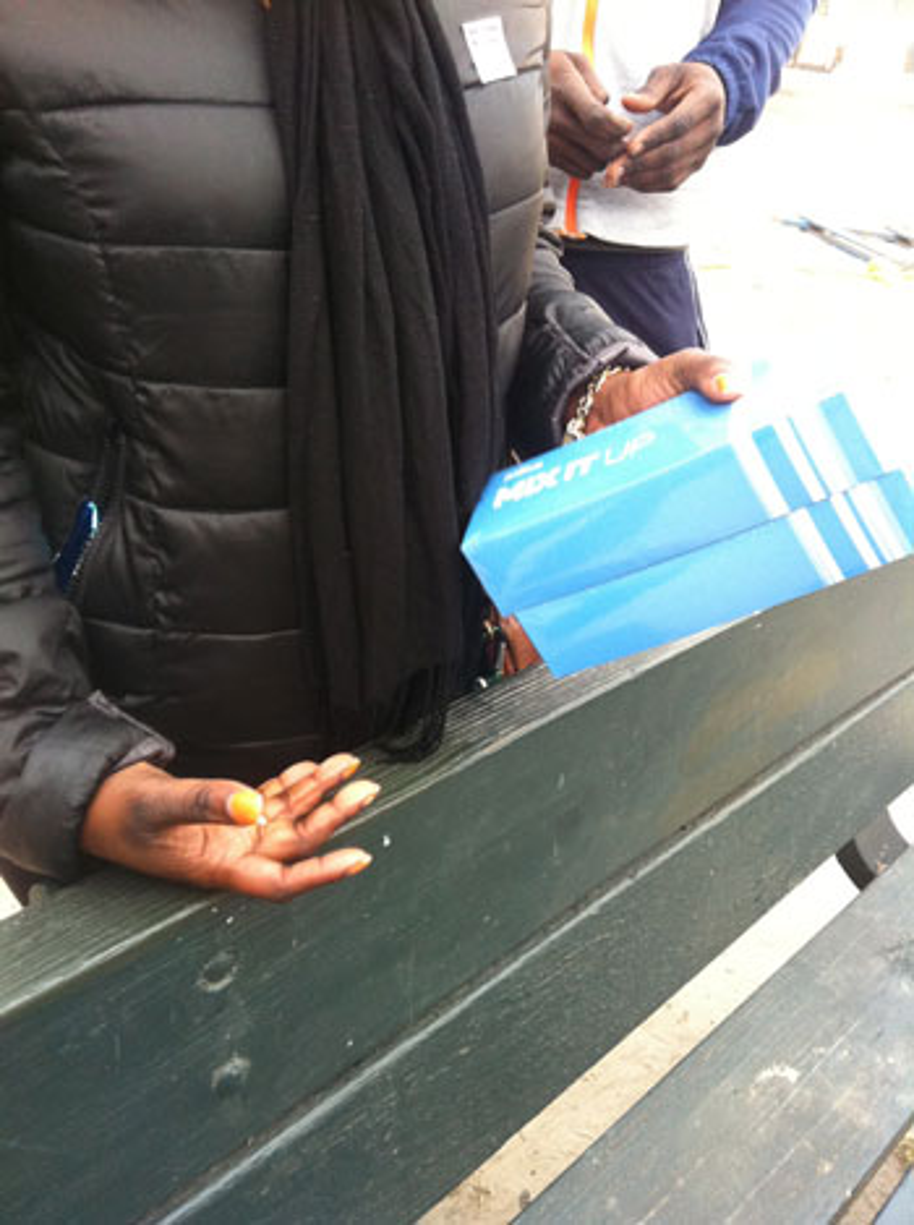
need width of the zipper on jacket at pixel column 90, row 518
About 0.7 inches.
How far away from the viewer does the zipper on jacket at pixel column 90, row 518 sit?
Somewhere near 44.7 inches.
